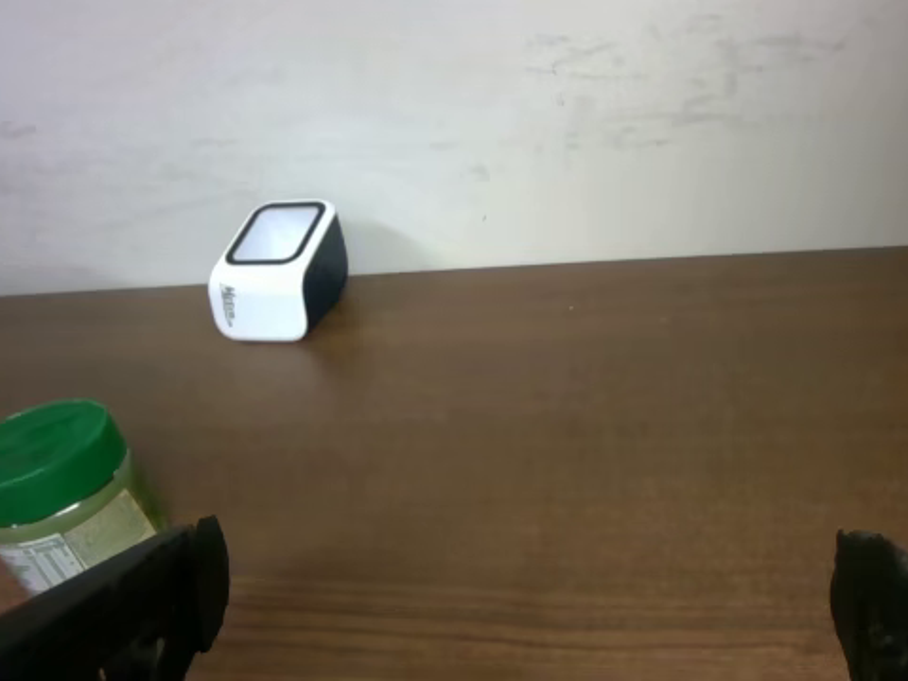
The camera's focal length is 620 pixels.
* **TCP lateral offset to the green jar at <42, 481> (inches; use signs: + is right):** -8.1
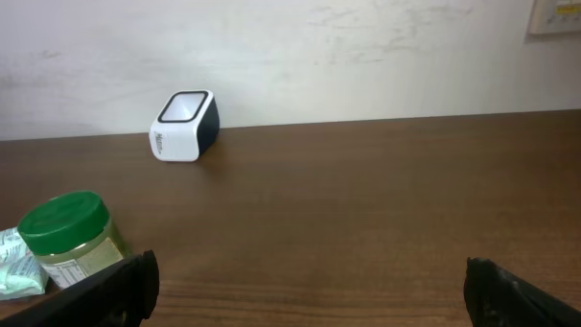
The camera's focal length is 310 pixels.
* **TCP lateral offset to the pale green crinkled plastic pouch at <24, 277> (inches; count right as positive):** -10.2
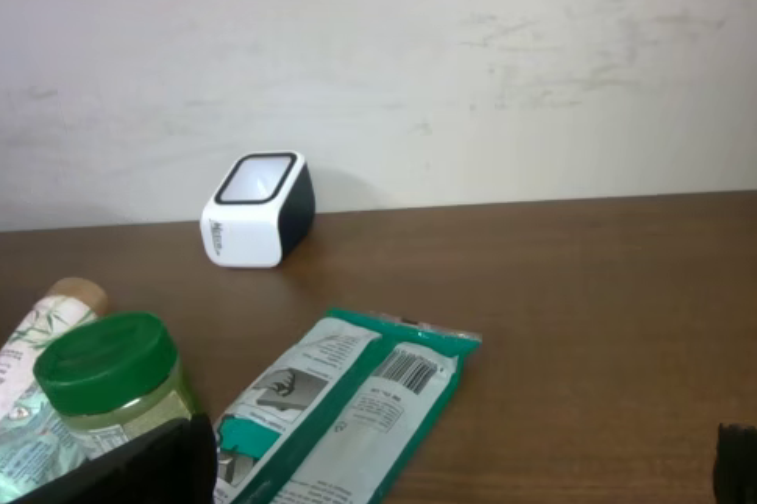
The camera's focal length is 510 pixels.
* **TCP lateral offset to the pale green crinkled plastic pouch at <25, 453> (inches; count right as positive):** -9.5
